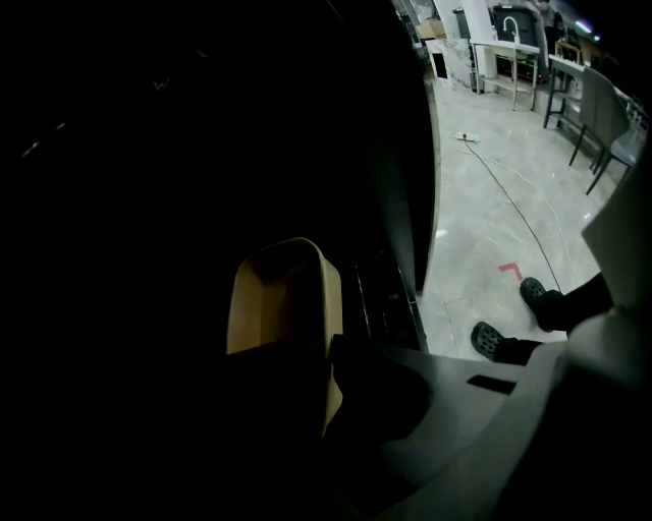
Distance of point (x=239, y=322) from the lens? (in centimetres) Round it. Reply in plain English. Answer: About 14 cm.
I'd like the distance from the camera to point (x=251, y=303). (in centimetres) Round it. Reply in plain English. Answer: Roughly 15 cm from the viewpoint.
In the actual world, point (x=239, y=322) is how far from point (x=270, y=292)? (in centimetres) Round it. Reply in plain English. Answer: That's roughly 4 cm.
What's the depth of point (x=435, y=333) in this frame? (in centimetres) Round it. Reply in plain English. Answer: Depth: 57 cm.
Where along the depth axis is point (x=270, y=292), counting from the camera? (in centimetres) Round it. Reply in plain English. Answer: Somewhere near 16 cm.
